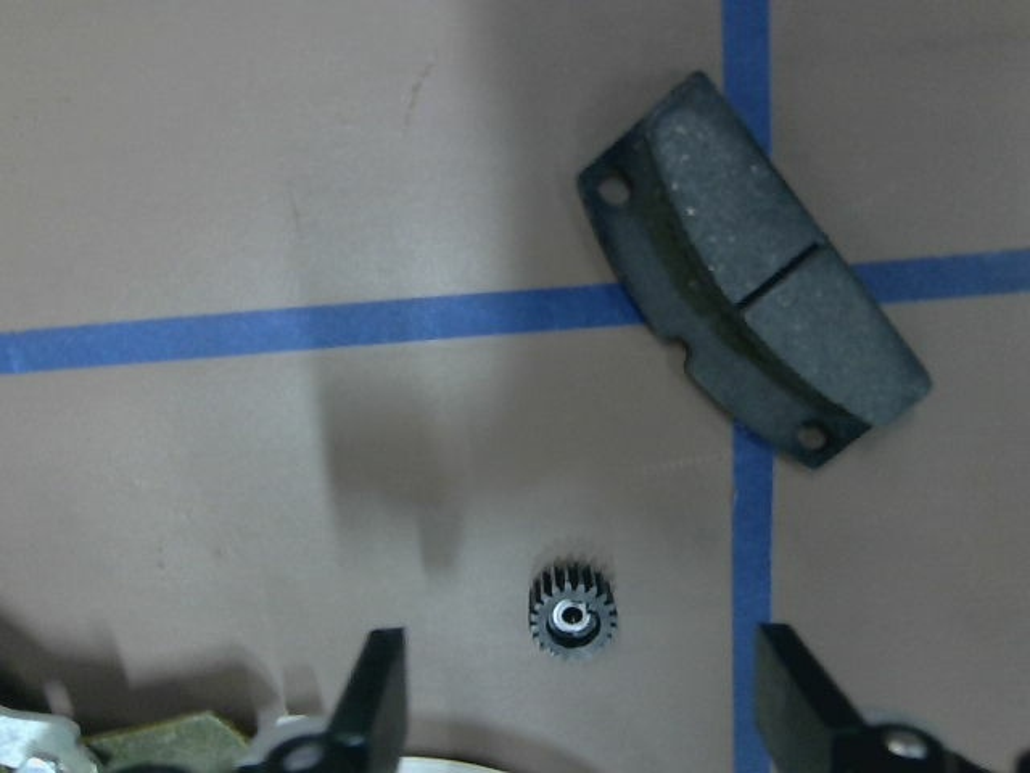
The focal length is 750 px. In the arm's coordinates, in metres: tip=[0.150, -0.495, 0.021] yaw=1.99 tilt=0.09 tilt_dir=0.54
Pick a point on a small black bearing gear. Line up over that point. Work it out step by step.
Small black bearing gear: pixel (572, 609)
Spot straight below the gripper: (570, 609)
Offset right in the picture ≈ 0.001 m
Offset up in the picture ≈ -0.001 m
Picture right, in the arm's axes = (cos(yaw), sin(yaw)) = (cos(1.99), sin(1.99)) = (-0.407, 0.913)
Picture up, in the arm's axes = (-sin(yaw), cos(yaw)) = (-0.913, -0.407)
Move = offset right × picture right + offset up × picture up = 0.001 × (-0.407, 0.913) + (-0.001) × (-0.913, -0.407) = (0.001, 0.001) m
Goal = tip + move = (0.150, -0.495) + (0.001, 0.001) = (0.151, -0.494) m
Length of the move = √(0.001² + 0.001²) = 0.001 m
Already lined up (within 0.02 m)? 0.001 < 0.02, so yes
